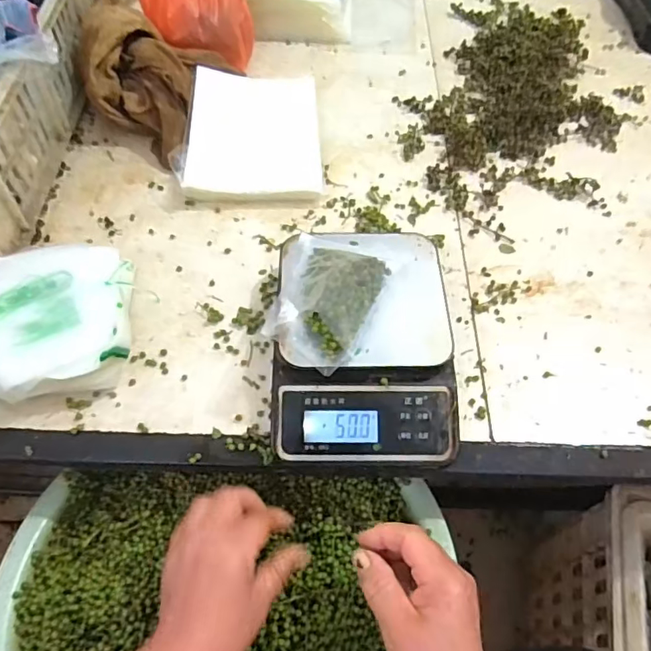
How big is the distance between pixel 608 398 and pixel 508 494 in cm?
45.4

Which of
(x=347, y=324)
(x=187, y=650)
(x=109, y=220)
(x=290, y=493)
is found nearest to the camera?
(x=187, y=650)

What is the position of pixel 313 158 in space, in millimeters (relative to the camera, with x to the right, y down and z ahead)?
(-13, -194, 608)

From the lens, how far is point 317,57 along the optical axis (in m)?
0.76

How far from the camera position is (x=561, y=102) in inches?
27.24

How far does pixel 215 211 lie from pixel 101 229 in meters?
0.12

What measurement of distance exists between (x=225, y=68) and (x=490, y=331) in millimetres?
488

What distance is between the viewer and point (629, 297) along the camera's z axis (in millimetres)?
528

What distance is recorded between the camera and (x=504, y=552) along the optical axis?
0.82 meters

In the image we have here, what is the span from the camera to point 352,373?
0.43 meters

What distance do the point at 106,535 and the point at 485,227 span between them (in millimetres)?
486

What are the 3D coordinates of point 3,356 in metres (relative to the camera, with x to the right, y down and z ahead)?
(-0.259, 0.025, 0.422)

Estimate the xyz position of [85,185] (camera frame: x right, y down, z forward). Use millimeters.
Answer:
(-278, -162, 607)

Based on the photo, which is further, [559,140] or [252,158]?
[559,140]

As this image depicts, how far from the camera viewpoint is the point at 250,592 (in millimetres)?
366

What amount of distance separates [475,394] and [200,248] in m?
0.31

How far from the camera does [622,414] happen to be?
18.13 inches

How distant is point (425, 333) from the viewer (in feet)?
1.45

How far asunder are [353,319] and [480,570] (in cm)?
58.1

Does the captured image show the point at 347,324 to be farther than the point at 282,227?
No

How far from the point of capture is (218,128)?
610 millimetres

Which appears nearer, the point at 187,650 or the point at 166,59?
the point at 187,650

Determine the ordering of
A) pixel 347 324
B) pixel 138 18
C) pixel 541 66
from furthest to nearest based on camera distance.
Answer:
pixel 541 66 → pixel 138 18 → pixel 347 324
